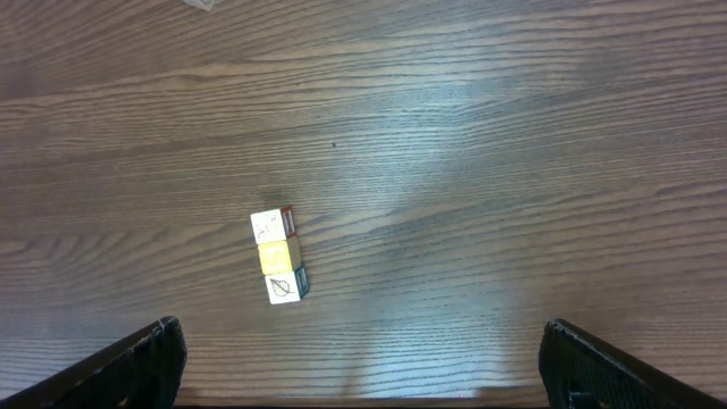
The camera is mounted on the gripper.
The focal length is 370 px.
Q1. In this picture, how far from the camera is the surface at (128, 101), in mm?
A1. I'd estimate 392 mm.

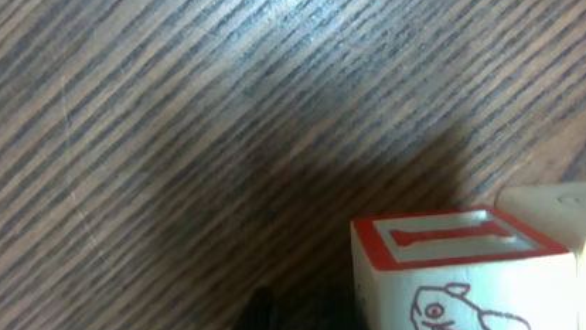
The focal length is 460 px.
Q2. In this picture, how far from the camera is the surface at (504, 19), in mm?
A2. I'd estimate 90 mm.

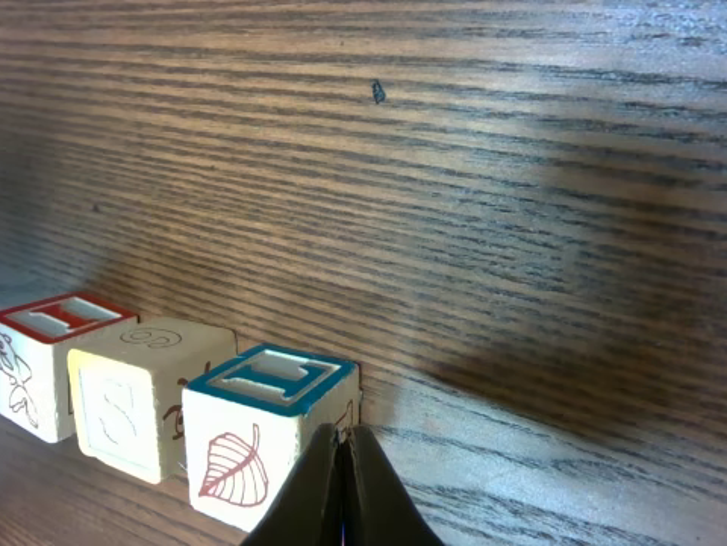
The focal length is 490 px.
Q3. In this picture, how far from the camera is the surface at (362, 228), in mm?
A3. I'd estimate 112 mm.

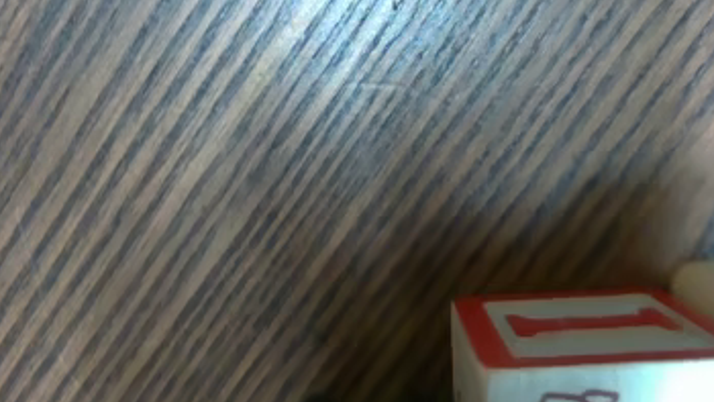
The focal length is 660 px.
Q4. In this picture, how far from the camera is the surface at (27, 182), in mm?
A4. I'd estimate 102 mm.

